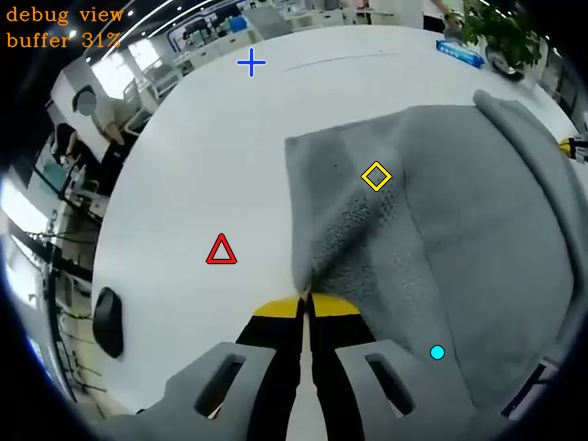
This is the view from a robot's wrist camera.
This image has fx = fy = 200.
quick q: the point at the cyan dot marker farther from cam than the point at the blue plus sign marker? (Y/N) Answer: N
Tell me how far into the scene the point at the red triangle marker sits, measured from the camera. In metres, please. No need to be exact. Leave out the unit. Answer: 0.16
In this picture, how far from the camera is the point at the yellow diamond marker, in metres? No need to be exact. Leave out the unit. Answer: 0.15
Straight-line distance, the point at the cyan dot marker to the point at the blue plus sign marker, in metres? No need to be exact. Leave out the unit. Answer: 0.70
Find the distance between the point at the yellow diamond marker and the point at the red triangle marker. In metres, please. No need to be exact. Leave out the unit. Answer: 0.15
